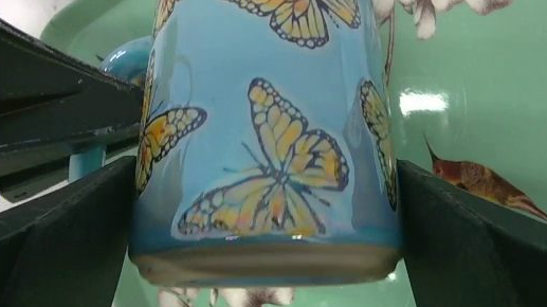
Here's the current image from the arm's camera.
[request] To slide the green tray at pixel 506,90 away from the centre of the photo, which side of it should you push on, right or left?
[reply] left
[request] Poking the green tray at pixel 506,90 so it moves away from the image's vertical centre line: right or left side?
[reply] left
